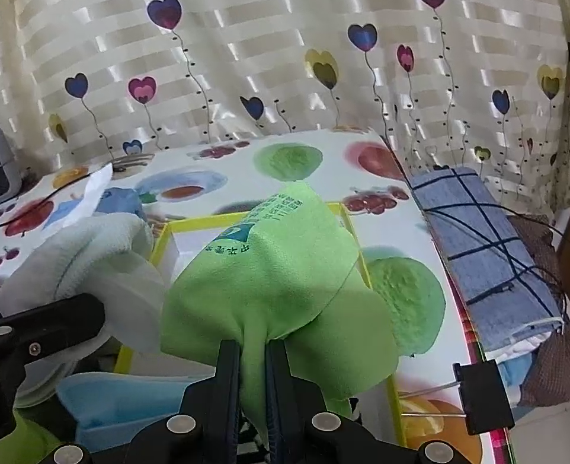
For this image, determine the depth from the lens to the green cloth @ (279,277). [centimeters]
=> About 12.0cm.
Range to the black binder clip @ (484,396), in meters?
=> Approximately 0.182m.
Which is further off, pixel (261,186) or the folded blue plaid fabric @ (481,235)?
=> The more distant is the folded blue plaid fabric @ (481,235).
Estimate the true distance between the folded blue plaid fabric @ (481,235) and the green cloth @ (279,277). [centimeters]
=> About 53.8cm, straight-line.
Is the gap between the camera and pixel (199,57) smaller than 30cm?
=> No.
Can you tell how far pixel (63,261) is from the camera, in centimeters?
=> About 11.8cm from the camera.
